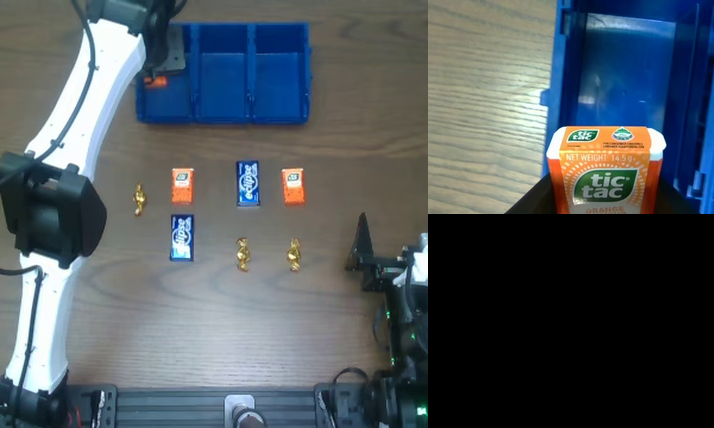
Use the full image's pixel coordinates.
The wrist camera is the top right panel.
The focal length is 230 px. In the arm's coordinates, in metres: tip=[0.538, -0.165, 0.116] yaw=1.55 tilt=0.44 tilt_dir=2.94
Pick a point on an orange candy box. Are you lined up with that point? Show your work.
Orange candy box: pixel (607, 174)
Where the gripper would land: (600, 185)
Error right in the image ≈ 0.002 m
Error up in the image ≈ 0.012 m
Image right, in the arm's axes = (cos(yaw), sin(yaw)) = (cos(1.55), sin(1.55)) = (0.021, 1.000)
Image up, in the arm's axes = (-sin(yaw), cos(yaw)) = (-1.000, 0.021)
Move = error right * image right + error up * image up = 0.002 * (0.021, 1.000) + 0.012 * (-1.000, 0.021) = (-0.012, 0.002) m
Target = tip + move = (0.538, -0.165) + (-0.012, 0.002) = (0.526, -0.163) m
Distance to move = sqrt((-0.012)^2 + 0.002^2) = 0.012 m
Lined up (within 0.02 m)? 0.012 < 0.02, so yes
